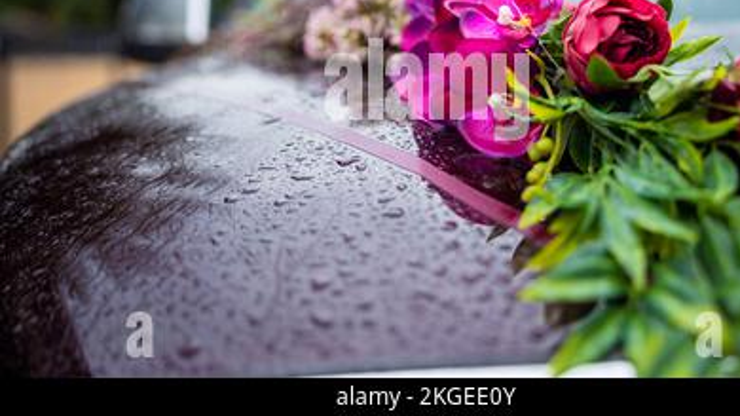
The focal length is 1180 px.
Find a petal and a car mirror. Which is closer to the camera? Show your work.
Petal: pixel (498, 135), depth ≈ 103.4 cm
Car mirror: pixel (167, 16), depth ≈ 219.0 cm
Depths: 103.4 < 219.0
Closer: petal
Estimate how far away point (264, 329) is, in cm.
87.0
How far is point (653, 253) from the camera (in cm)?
88.4
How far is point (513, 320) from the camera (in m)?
0.866
